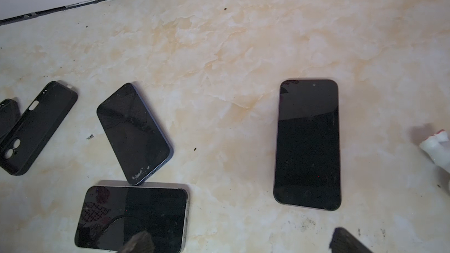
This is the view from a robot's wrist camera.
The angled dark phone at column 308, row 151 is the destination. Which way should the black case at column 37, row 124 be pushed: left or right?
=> Right
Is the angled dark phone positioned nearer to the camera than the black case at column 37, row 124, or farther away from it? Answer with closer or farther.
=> Closer
